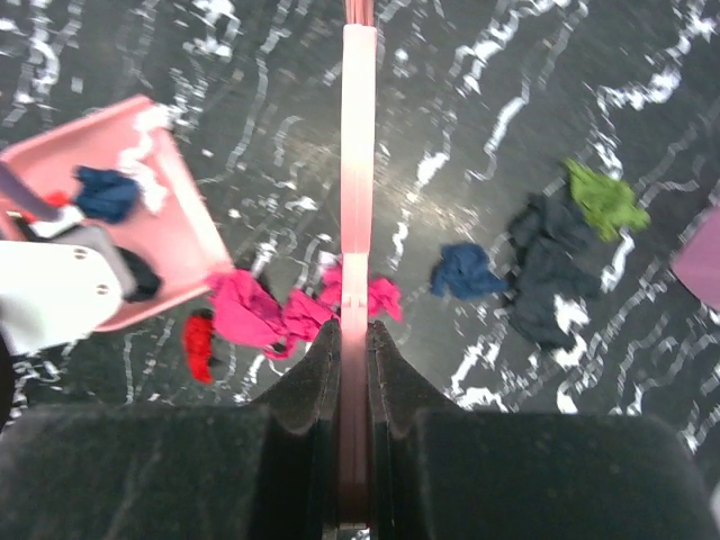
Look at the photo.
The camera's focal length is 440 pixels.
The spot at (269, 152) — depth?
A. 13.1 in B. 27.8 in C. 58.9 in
A
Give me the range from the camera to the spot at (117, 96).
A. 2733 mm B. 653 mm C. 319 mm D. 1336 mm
C
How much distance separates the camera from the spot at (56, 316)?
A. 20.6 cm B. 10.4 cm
A
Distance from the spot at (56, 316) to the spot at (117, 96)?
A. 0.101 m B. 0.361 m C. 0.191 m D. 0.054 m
C
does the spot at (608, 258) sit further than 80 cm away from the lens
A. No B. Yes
A
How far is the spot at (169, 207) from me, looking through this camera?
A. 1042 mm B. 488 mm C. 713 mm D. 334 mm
D
